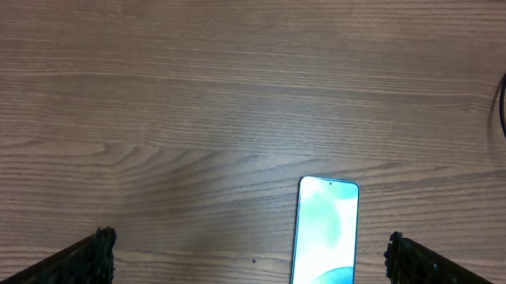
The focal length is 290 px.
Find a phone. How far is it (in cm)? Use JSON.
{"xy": [322, 272], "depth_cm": 34.0}
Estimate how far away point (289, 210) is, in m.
0.36
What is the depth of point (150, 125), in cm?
35.7
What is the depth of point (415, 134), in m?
0.39
